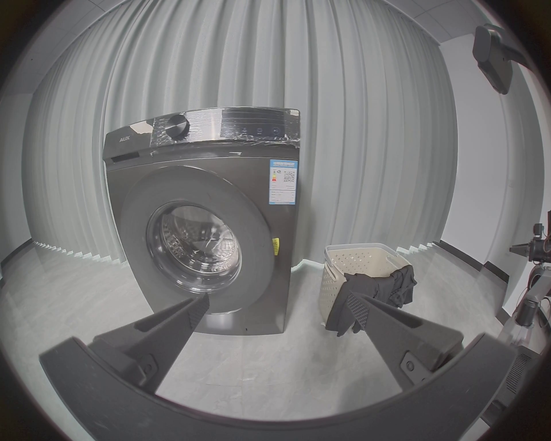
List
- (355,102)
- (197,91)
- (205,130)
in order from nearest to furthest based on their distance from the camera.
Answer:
1. (205,130)
2. (197,91)
3. (355,102)

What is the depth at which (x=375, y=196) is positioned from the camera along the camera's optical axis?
3.213 ft

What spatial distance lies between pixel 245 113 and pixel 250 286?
454 mm

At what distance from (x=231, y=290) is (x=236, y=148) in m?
0.393

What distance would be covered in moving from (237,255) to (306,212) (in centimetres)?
66.4

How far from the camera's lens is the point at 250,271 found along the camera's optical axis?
395mm

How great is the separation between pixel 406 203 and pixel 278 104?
1.305m

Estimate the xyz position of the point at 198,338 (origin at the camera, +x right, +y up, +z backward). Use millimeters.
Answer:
(-344, -536, -515)

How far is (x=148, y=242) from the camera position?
1.214ft

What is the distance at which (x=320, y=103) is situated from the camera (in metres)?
0.798

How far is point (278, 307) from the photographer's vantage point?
1.644 ft

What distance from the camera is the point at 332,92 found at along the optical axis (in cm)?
73.5

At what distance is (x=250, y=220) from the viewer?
1.128 ft

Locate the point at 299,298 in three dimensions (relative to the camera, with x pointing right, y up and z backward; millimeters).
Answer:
(141, -456, -801)

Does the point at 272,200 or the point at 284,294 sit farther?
the point at 284,294

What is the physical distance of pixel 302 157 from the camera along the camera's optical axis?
0.829m

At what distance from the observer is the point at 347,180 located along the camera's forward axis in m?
0.963

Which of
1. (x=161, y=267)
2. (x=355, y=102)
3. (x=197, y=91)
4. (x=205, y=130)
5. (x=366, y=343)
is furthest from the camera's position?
(x=355, y=102)

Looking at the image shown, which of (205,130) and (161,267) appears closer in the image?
(205,130)

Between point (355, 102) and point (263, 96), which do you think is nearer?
point (263, 96)

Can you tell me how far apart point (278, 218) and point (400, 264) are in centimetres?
65.7

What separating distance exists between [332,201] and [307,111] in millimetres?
581

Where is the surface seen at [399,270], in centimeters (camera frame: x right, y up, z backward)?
(51.7, -21.0, -48.8)
